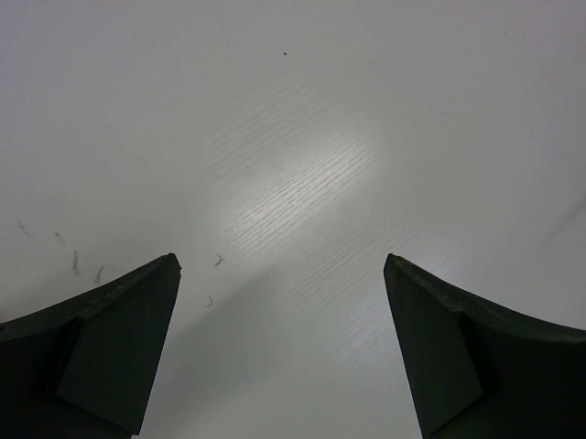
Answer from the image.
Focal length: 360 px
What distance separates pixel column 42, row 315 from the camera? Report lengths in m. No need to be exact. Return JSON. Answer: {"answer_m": 0.09}
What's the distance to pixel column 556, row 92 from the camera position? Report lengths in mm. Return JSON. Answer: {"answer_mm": 377}
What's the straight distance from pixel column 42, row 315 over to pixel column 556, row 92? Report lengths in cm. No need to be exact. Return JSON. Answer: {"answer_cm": 47}
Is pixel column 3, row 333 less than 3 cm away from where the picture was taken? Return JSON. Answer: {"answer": false}
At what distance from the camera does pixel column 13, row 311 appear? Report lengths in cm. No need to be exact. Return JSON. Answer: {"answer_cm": 23}
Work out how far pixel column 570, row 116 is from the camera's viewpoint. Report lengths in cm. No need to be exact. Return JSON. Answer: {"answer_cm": 38}
